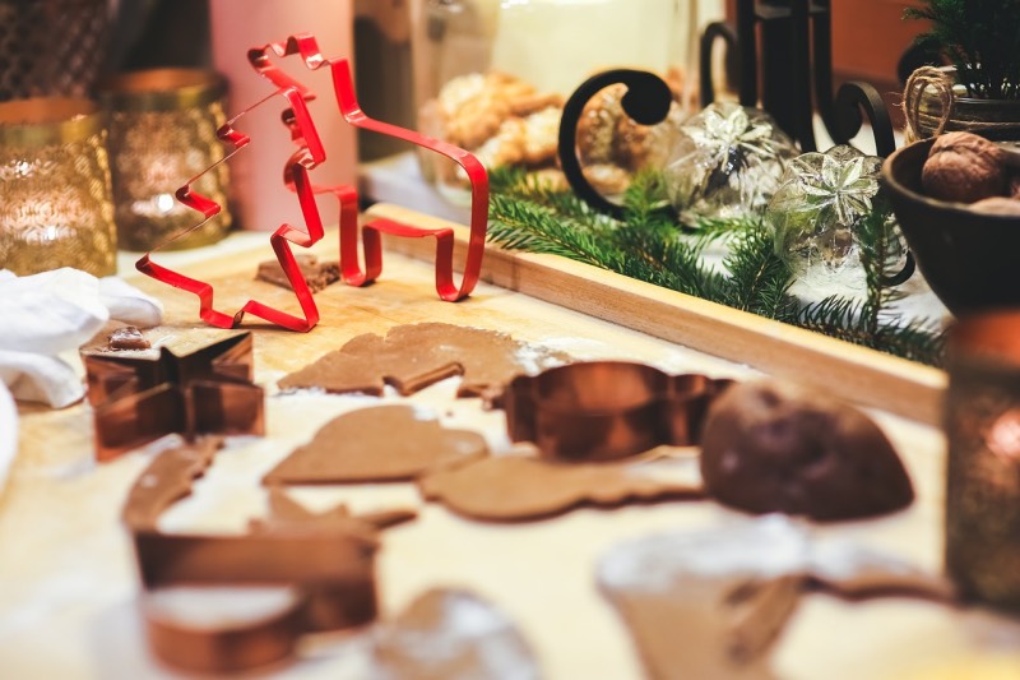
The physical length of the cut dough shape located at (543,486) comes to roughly ten centimetres.
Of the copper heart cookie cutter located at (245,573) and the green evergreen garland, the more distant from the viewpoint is the green evergreen garland.
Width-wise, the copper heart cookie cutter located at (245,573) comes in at eight centimetres.
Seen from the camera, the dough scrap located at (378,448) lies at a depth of seventy-one centimetres.
